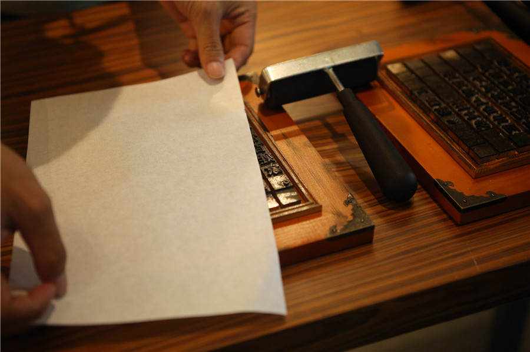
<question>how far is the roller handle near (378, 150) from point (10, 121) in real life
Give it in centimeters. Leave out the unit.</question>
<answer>41.0</answer>
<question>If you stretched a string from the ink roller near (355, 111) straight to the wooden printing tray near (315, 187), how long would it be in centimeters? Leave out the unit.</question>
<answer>8.7</answer>
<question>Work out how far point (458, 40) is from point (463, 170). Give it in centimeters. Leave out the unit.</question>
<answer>22.7</answer>
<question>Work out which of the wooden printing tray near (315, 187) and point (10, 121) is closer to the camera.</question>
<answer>wooden printing tray near (315, 187)</answer>
